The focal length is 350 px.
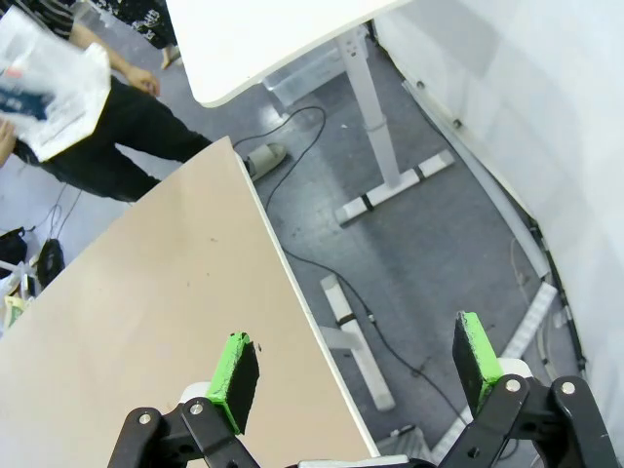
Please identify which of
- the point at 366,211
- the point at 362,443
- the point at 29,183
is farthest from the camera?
the point at 29,183

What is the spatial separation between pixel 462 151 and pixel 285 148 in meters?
0.796

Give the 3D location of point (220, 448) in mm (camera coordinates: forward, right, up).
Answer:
(78, -24, -53)

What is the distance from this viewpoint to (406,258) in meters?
1.290

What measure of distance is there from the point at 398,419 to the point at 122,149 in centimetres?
204.5

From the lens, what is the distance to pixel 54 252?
1837 mm

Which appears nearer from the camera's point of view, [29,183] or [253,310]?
[253,310]

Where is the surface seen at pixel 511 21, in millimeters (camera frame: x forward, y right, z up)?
(528, 397, 438)

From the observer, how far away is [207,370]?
403 millimetres

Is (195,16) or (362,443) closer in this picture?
(362,443)

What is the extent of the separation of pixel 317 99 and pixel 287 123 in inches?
7.62

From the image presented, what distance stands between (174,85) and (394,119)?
4.648 feet

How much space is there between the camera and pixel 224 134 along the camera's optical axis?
1717mm

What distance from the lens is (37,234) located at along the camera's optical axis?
6.433ft

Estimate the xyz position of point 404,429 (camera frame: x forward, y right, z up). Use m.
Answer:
(1.101, 0.324, -0.668)

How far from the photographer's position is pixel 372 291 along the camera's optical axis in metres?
1.300

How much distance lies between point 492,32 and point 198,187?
27.58 inches

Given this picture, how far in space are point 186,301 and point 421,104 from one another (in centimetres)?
133.1

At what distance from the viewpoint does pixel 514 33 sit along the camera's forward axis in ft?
1.787

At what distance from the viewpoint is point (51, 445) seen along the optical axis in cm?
42.5

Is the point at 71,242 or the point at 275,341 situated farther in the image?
the point at 71,242

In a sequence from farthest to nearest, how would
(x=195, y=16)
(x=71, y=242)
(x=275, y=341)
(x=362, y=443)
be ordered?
1. (x=71, y=242)
2. (x=195, y=16)
3. (x=275, y=341)
4. (x=362, y=443)

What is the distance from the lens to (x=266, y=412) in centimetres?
36.9
